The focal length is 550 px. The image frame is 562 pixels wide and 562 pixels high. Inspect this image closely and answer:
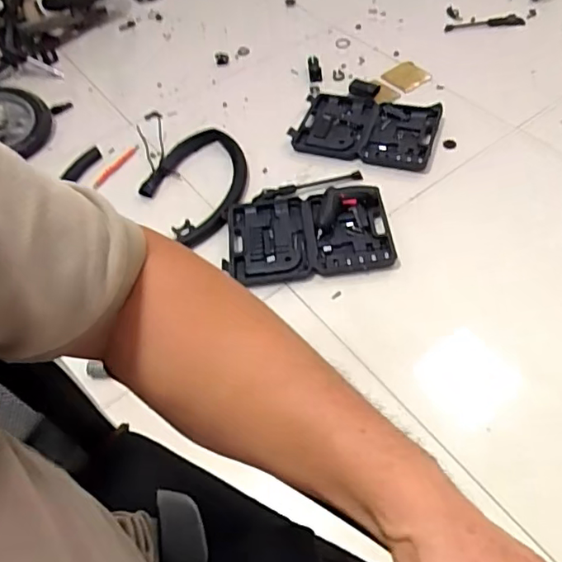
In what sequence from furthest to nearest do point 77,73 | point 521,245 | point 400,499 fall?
point 77,73 → point 521,245 → point 400,499

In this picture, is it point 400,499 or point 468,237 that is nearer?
point 400,499

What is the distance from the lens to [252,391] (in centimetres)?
30.1

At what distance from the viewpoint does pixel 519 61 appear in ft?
5.274

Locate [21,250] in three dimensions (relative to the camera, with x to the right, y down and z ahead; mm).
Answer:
(-119, -15, 258)

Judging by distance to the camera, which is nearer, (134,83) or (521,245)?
(521,245)

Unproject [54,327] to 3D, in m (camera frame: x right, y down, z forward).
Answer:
(-0.115, 0.023, 0.287)

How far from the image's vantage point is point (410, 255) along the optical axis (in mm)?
1256

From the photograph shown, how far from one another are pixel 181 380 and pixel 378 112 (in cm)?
136.5

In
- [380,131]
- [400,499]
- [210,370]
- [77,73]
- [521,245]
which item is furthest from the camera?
[77,73]

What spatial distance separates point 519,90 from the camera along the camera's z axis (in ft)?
5.006

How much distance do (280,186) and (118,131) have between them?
587mm

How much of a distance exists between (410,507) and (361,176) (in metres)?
1.203

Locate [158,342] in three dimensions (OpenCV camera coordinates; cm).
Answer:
(-7.0, 3.5, 32.2)

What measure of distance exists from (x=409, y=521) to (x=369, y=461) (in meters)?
0.032

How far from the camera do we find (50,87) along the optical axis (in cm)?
179.8

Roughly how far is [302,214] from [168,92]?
69.1 centimetres

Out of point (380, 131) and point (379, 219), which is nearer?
point (379, 219)

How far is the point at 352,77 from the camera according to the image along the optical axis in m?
1.637

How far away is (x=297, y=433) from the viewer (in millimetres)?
293

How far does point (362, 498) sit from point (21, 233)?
8.12 inches

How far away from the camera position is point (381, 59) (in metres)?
1.686

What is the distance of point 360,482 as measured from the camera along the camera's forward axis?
277 mm
